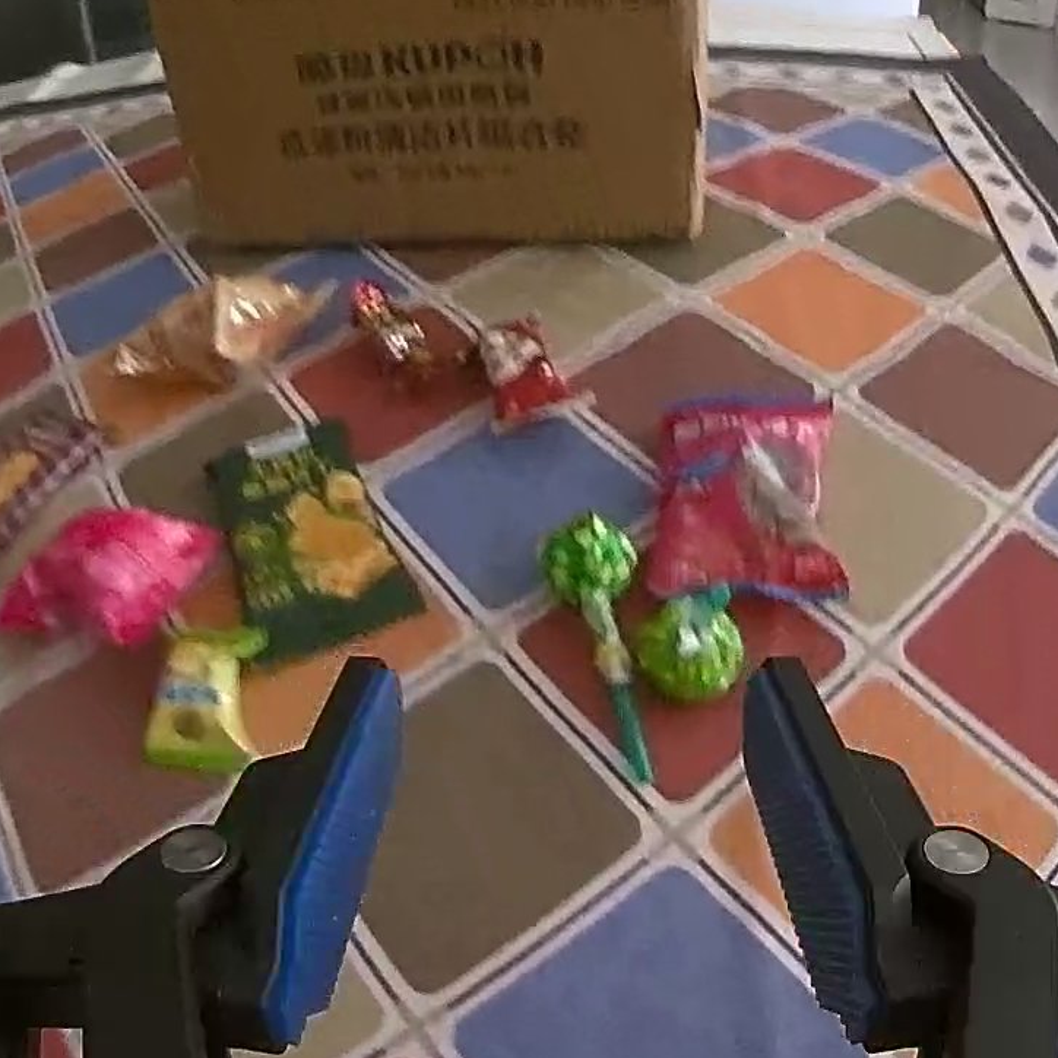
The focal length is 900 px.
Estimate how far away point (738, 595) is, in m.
0.245
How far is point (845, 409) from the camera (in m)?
0.301
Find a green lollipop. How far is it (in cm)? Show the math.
Pixel: (693, 653)
Endpoints: (673, 600), (705, 701)
Apparent size = √((705 - 673)² + (701 - 600)²) = 106 px
True size ≈ 2.7 cm
Depth = focal length · true size / apparent size = 900 · 2.7 / 106 = 22.9 cm
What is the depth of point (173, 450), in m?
0.306
